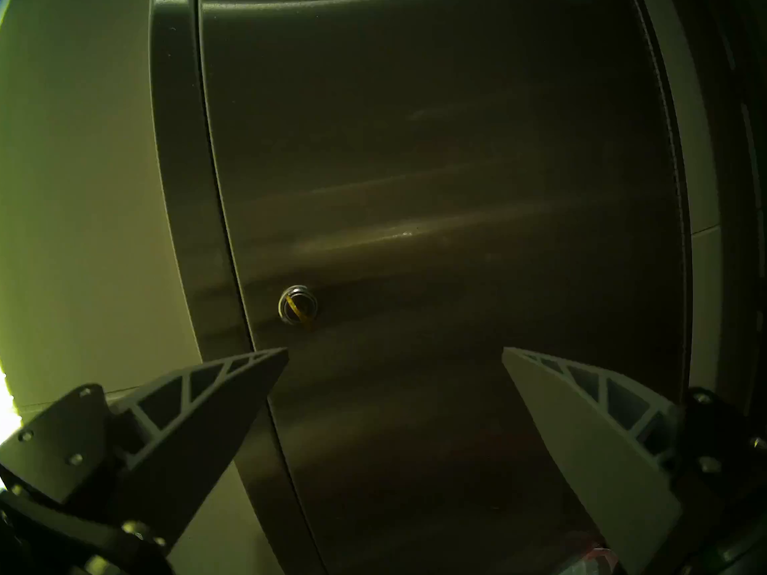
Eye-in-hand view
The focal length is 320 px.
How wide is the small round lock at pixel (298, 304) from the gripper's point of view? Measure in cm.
2.0 cm.
